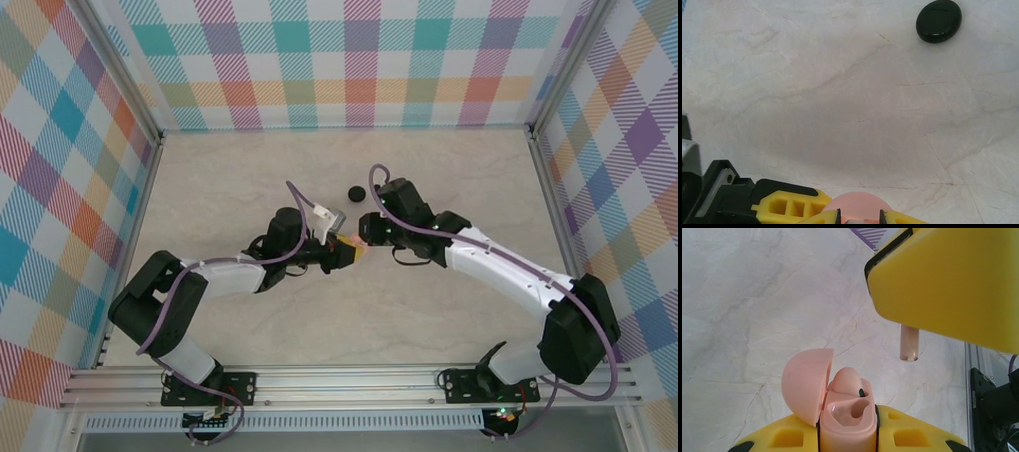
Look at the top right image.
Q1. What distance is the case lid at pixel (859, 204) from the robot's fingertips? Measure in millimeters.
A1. roughly 34 mm

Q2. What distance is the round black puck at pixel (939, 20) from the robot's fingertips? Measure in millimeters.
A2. roughly 243 mm

